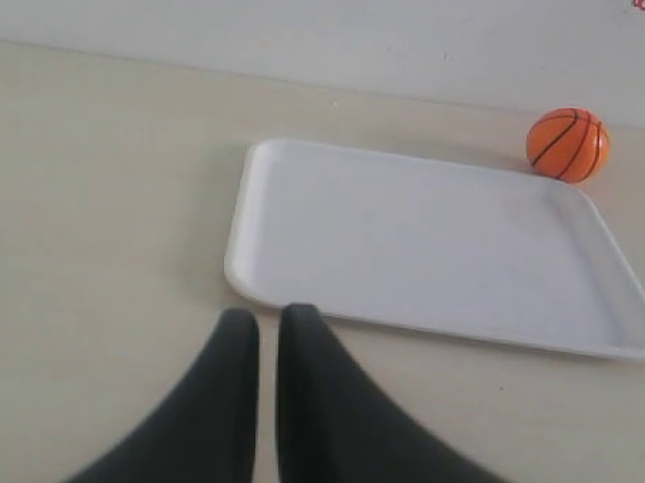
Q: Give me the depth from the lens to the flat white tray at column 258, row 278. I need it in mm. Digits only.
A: 418
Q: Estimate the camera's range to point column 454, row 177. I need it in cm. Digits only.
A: 56.0
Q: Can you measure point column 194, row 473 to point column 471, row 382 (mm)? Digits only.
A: 332
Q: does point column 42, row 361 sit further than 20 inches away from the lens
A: no
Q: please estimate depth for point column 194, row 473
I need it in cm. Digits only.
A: 6.7
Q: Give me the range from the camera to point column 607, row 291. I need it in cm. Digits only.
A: 46.9
